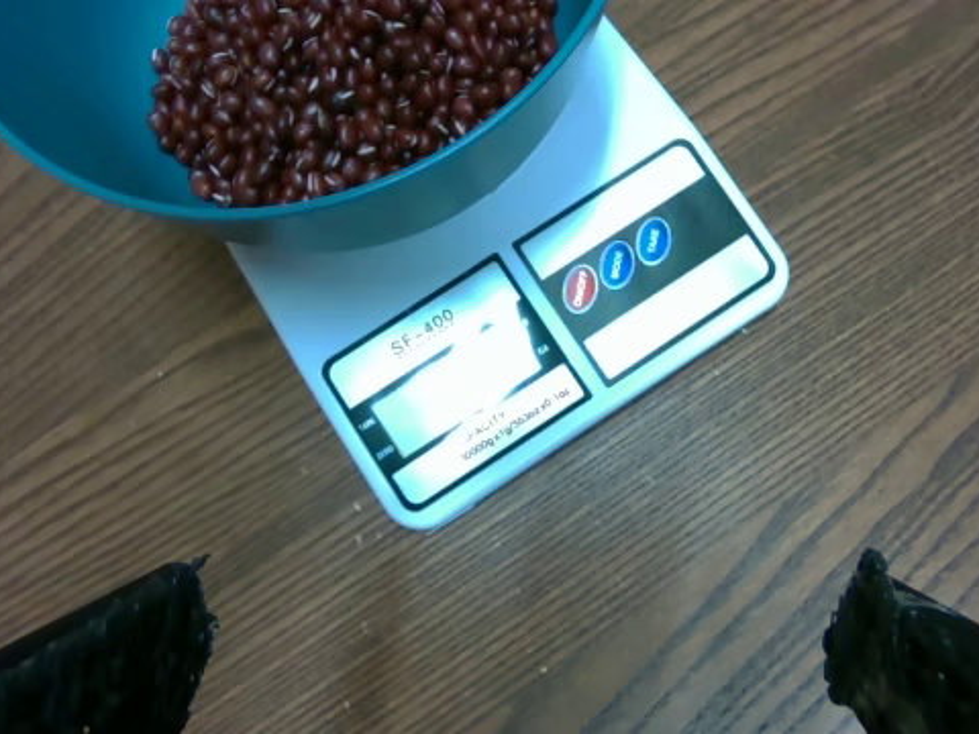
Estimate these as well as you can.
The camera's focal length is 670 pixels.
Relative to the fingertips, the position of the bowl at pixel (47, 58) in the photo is higher.
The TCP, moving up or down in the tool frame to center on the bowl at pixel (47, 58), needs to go 0.07 metres up.
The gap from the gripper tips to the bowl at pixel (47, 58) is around 0.19 metres.
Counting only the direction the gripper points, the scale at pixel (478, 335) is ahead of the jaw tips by 0.12 metres.
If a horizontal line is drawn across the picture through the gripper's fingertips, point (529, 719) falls below it.
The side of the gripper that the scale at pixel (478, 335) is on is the left.
